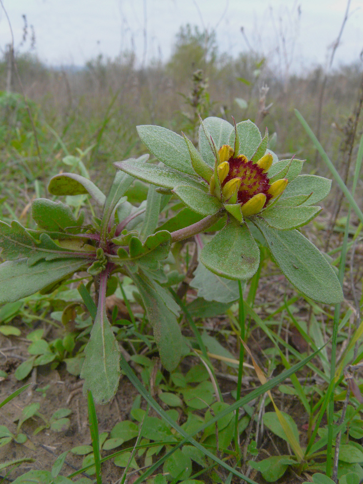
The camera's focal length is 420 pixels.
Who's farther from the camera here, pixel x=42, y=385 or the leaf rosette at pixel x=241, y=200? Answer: pixel x=42, y=385
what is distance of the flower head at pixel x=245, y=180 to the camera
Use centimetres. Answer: 14.2 cm
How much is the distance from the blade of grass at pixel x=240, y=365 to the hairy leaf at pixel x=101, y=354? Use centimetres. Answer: 5.3 cm
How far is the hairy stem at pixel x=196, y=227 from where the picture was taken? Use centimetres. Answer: 15.0 cm
